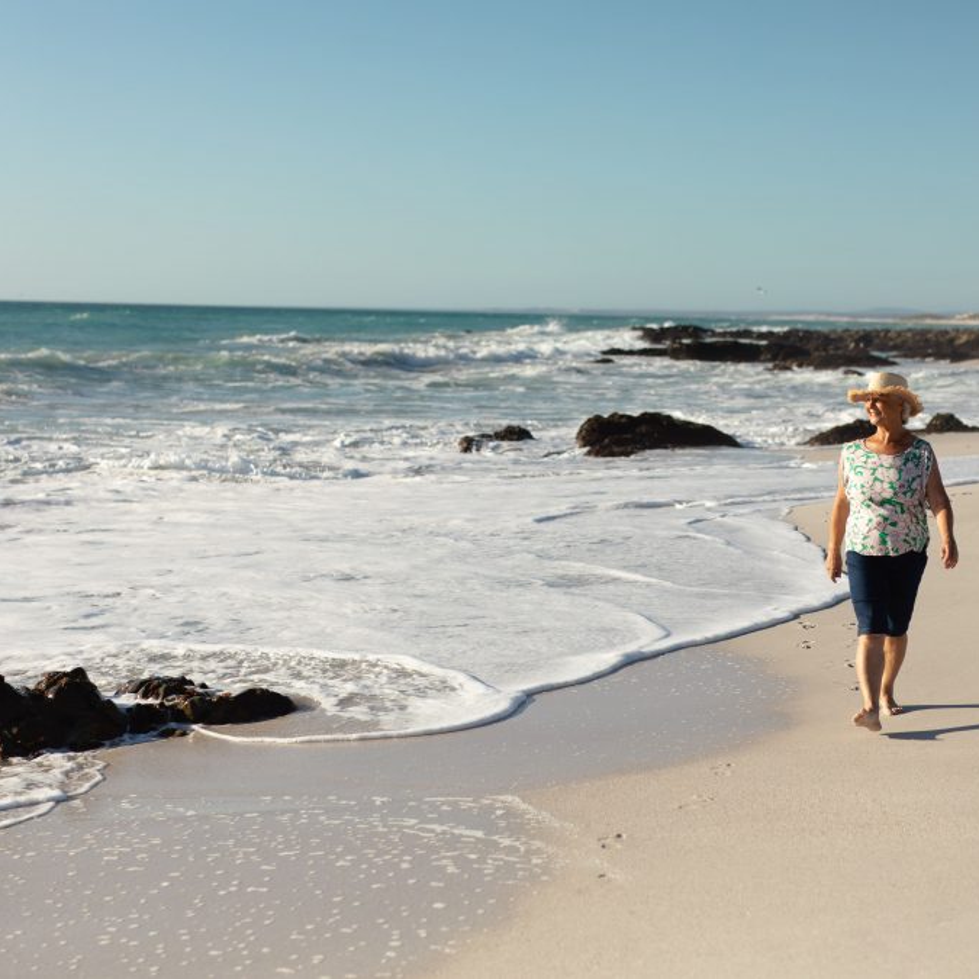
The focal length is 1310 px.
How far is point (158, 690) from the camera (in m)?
5.62
